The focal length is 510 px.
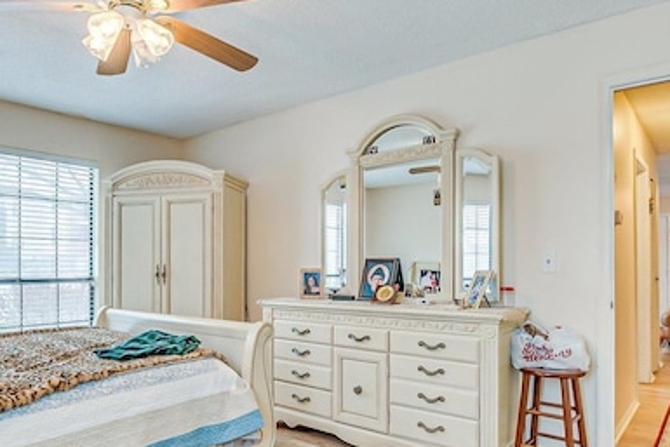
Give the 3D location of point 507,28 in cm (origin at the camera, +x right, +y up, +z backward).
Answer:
(94, 107, -295)

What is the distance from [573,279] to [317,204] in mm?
1939

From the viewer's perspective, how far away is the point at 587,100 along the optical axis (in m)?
2.91

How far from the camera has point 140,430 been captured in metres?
1.95

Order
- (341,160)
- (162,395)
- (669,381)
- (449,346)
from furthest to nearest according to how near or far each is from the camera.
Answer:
1. (669,381)
2. (341,160)
3. (449,346)
4. (162,395)

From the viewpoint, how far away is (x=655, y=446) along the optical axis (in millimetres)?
3278

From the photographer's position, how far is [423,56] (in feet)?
10.8

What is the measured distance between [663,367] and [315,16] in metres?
5.59

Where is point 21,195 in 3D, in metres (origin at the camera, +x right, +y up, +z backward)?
(-2.61, 0.23, -4.09)

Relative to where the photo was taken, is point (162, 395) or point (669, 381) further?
point (669, 381)

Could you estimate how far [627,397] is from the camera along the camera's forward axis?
3829 mm

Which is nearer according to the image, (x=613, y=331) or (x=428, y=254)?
(x=613, y=331)

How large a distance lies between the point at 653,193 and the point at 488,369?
3.90 m

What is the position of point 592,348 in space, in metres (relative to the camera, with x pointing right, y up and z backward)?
(1.38, -0.68, -2.78)

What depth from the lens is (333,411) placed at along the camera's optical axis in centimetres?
319

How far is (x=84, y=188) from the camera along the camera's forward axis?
179 inches

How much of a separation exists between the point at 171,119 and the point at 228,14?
2107mm

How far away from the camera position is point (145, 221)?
4.39 metres

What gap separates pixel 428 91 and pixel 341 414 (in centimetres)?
220

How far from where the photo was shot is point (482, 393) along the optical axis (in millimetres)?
2640

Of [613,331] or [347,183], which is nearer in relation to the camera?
[613,331]

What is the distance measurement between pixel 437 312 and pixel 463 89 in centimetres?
147

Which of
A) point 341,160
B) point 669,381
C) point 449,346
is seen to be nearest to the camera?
point 449,346
